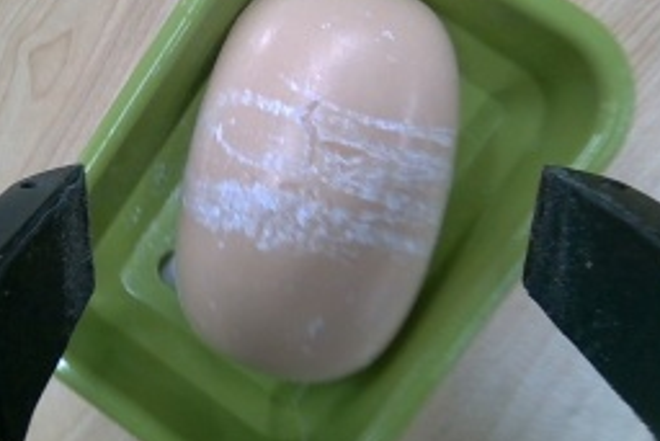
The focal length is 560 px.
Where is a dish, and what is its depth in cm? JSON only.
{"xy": [532, 73], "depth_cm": 12.5}
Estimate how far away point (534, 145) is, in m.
0.126
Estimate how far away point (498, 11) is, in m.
0.116
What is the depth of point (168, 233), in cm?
14.4
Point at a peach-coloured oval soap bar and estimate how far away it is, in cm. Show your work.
Position in the image: (320, 168)
Edge pixels: (192, 146), (445, 209)
Span in pixels = √((445 - 192)² + (209 - 146)²) = 261 px
Real span ≈ 5.0 cm
Depth = focal length · real span / span in pixels = 560 · 5.0 / 261 = 10.7 cm
